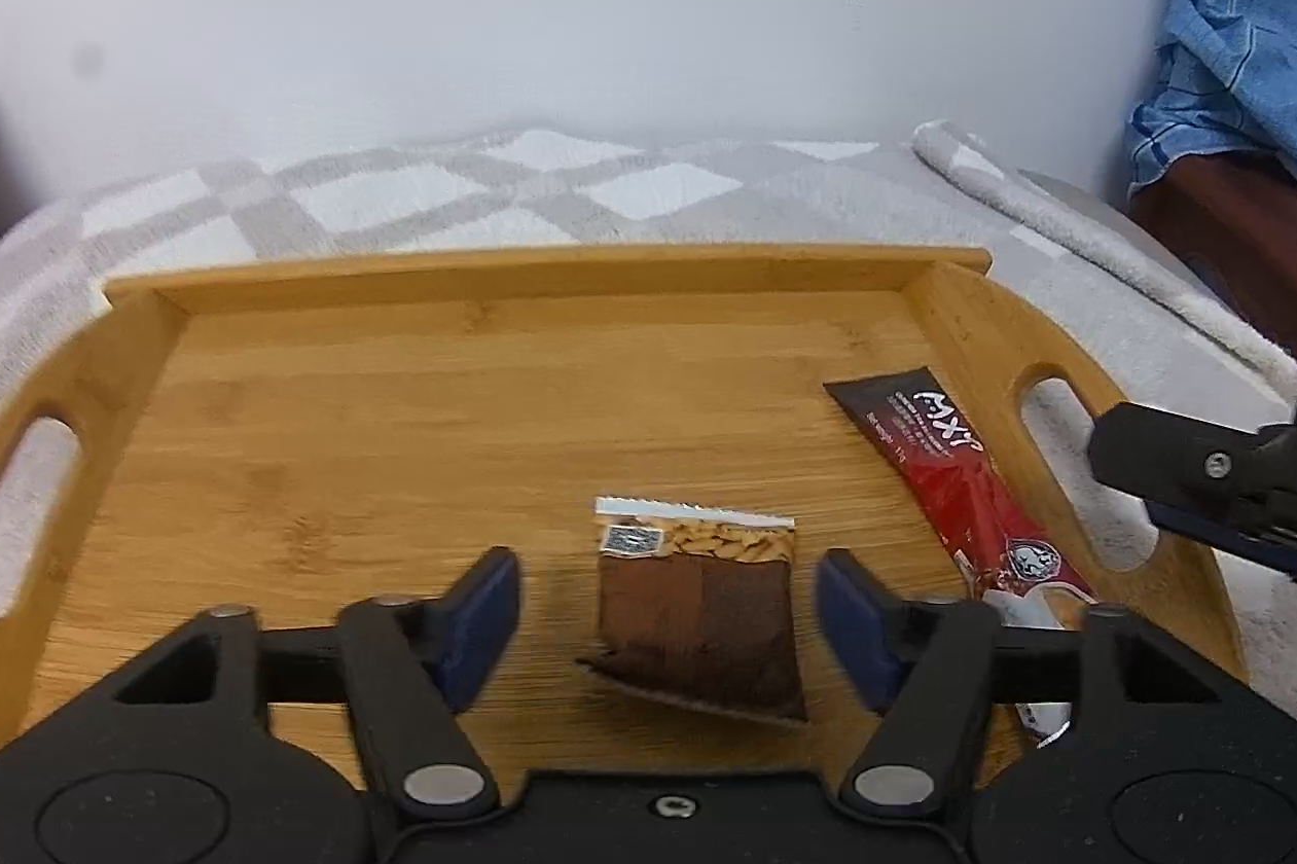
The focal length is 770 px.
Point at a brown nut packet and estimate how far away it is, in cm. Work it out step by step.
Position in the image: (692, 584)
Edges: (600, 601), (791, 618)
Size in the image = sqrt((791 - 600)^2 + (618 - 601)^2) = 192 px
Real size ≈ 4.6 cm
Depth = focal length * real size / size in the image = 770 * 4.6 / 192 = 18.4 cm
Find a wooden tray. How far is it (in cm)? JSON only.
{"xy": [298, 440], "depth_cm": 22.6}
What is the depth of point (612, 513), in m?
0.21
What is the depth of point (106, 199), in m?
0.42
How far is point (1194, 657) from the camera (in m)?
0.07
